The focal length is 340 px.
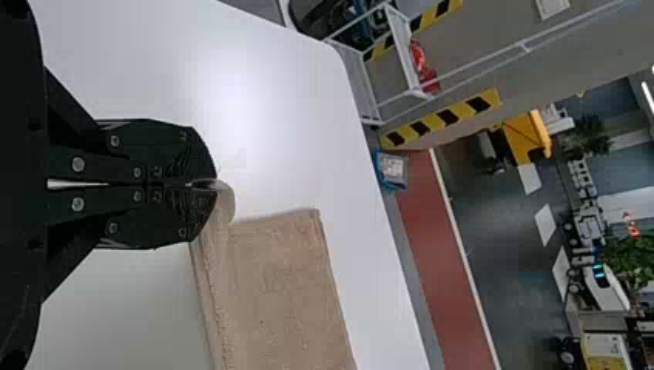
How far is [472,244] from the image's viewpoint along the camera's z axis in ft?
10.55

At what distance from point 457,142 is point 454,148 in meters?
0.17

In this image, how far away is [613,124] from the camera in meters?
10.56

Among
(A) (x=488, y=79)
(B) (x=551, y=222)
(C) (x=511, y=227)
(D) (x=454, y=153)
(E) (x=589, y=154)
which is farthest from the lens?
(E) (x=589, y=154)

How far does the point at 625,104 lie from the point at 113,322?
46.010 feet

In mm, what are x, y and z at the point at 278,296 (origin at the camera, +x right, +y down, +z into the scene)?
(-55, 127, 374)

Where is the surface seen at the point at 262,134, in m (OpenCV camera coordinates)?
(-0.083, -0.063, 0.431)

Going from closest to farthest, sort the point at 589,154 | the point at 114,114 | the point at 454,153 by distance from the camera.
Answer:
the point at 114,114 → the point at 454,153 → the point at 589,154

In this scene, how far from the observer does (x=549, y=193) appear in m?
7.52

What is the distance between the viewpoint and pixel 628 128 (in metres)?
10.36

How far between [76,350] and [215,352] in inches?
4.36

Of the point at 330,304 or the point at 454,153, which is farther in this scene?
the point at 454,153

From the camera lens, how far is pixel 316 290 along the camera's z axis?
41.9cm

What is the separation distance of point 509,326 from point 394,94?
2689mm

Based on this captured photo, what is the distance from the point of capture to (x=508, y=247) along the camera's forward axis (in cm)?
403.1

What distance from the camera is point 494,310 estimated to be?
123.92 inches

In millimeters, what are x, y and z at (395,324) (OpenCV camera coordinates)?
(109, 224, 528)

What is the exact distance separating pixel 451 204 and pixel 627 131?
1118.1cm

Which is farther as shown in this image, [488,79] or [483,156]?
[483,156]

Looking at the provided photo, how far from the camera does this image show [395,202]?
7.605ft

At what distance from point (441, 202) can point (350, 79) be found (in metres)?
1.42

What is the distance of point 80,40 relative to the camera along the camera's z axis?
0.984ft

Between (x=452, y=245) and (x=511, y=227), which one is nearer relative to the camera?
(x=452, y=245)
